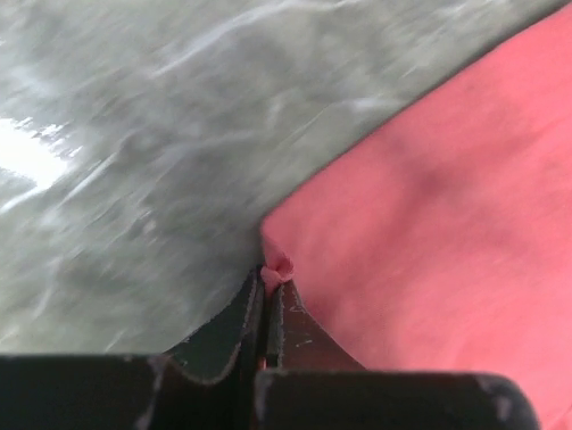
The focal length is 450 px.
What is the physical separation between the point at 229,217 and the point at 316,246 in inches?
1.29

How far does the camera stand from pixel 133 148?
0.411 ft

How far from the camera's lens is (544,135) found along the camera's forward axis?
16.4 centimetres

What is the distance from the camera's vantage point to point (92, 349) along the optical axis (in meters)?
0.143

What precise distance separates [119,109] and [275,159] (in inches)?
1.84

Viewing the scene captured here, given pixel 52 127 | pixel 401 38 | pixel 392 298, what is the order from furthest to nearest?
1. pixel 392 298
2. pixel 401 38
3. pixel 52 127

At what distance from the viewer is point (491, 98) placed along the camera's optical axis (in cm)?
15.3

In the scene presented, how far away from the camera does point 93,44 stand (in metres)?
0.114

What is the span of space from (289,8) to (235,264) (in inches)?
3.12

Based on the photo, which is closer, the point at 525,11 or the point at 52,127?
the point at 52,127

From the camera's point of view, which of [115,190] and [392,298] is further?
[392,298]

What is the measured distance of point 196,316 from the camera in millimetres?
150

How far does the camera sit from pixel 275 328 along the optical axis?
0.320 feet

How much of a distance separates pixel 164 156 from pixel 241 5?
46mm

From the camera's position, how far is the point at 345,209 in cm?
15.2

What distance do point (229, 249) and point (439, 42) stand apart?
0.310 ft

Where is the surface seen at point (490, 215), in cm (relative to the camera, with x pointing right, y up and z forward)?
(8.0, 0.0, 17.1)

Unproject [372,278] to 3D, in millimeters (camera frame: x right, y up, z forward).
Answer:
(32, -24, 165)

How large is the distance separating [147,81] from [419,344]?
0.467 feet

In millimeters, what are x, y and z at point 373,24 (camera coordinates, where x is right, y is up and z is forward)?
(26, 57, 133)

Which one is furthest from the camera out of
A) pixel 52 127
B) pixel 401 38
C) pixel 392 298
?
pixel 392 298

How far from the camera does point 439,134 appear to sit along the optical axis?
15.2 cm

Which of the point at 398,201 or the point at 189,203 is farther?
the point at 398,201
